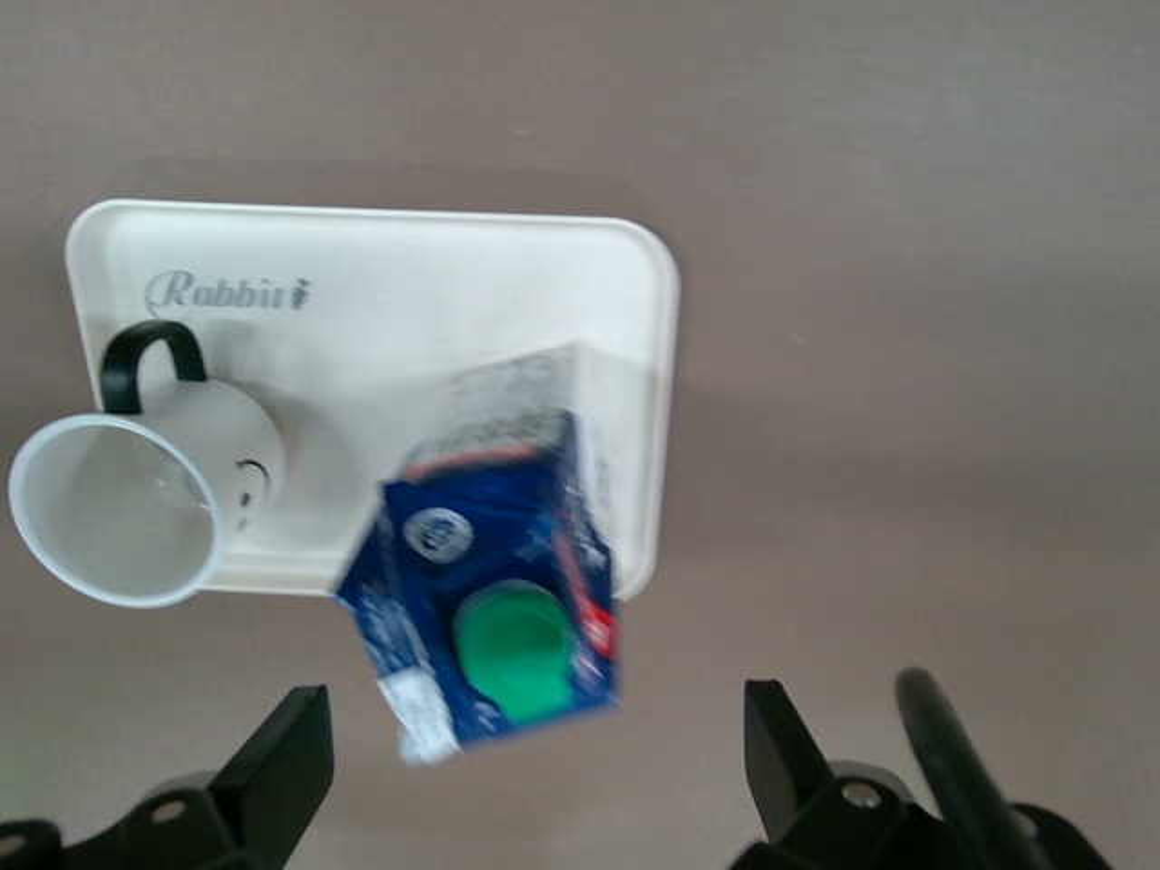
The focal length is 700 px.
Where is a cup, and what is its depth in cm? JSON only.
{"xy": [136, 499], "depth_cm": 36.3}
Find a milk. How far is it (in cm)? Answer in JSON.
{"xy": [499, 589], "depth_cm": 20.2}
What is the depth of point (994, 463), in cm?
39.8
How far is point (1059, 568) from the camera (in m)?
0.42
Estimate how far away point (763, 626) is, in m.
0.44
